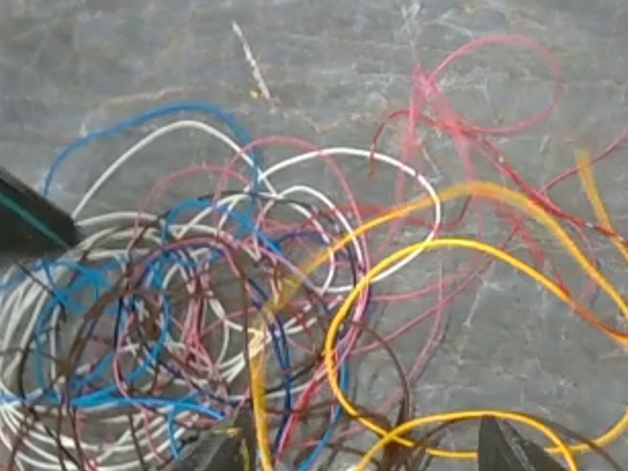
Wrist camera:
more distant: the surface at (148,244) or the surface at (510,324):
the surface at (148,244)
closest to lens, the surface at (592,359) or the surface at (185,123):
the surface at (592,359)
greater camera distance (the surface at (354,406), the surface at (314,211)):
the surface at (314,211)
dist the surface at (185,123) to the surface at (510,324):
205 millimeters
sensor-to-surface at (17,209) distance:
274 millimeters
